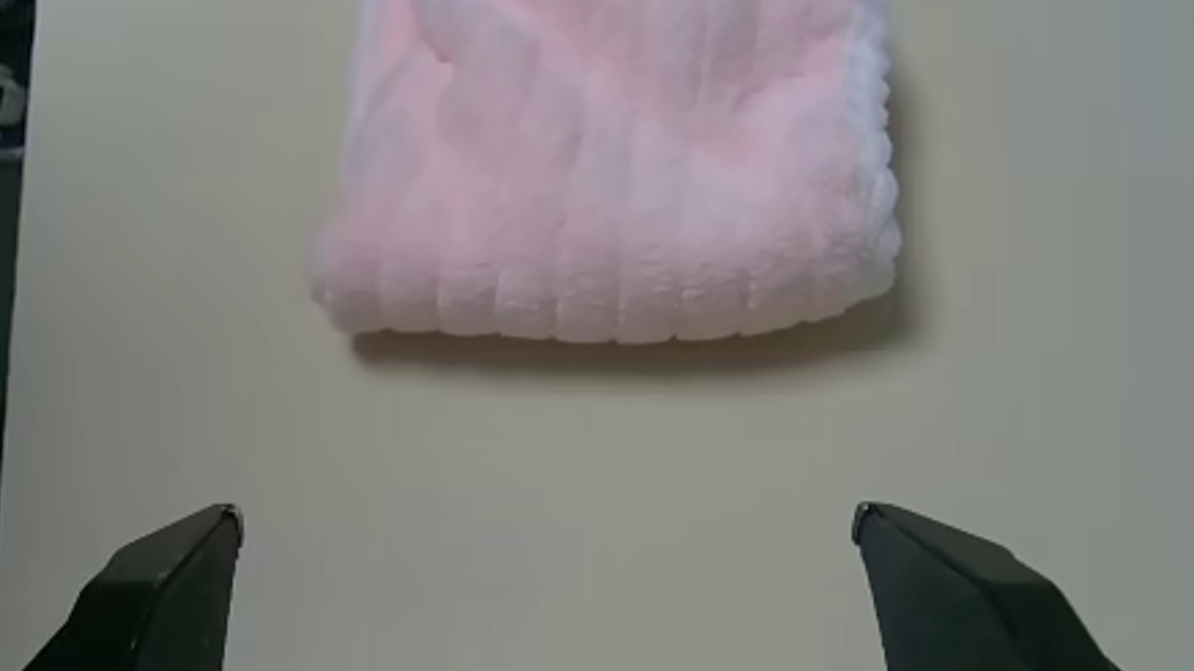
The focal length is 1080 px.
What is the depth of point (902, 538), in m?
0.117
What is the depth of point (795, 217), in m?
0.234
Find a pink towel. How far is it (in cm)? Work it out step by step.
Location: (617, 138)
Endpoints: (354, 83), (885, 83)
Apparent span = 885 − 354 = 531 px
True span ≈ 13.3 cm
Depth = focal length × true span ÷ apparent span = 1080 × 13.3 ÷ 531 = 27.1 cm
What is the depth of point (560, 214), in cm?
24.9
